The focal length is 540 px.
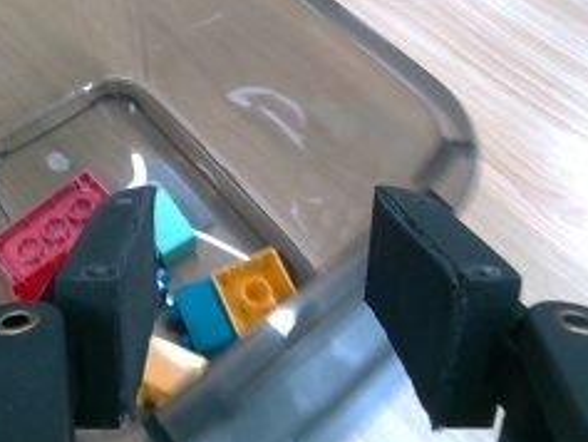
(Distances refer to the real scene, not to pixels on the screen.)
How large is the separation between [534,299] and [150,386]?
19.2 centimetres

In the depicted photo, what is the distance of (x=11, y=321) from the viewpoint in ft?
0.221

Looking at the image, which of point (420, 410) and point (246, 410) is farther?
point (420, 410)

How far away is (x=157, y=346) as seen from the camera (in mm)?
216

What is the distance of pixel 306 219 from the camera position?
0.282 meters

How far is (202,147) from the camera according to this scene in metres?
0.305

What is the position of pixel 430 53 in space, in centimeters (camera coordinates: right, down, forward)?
(8.8, -11.0, 36.4)

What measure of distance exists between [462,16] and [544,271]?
0.623 feet

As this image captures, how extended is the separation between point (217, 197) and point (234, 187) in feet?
0.036

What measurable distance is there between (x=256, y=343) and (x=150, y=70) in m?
0.234

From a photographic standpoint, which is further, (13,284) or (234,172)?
(234,172)

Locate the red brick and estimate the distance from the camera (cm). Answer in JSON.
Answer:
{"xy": [48, 234], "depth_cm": 25.5}

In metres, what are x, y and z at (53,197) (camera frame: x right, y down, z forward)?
(-0.123, -0.012, 0.261)

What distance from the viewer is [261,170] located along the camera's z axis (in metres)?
0.294

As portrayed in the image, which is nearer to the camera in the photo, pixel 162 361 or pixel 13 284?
pixel 162 361

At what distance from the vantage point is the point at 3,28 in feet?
0.870

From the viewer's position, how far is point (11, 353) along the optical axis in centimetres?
6.0

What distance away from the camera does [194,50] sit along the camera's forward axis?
0.269 meters
